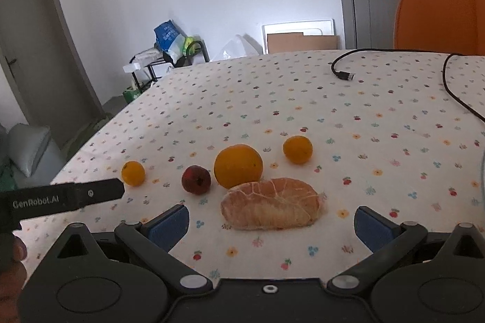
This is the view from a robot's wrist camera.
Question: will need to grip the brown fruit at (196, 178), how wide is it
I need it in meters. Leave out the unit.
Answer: 0.025

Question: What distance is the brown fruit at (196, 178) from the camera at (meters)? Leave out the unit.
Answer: 0.207

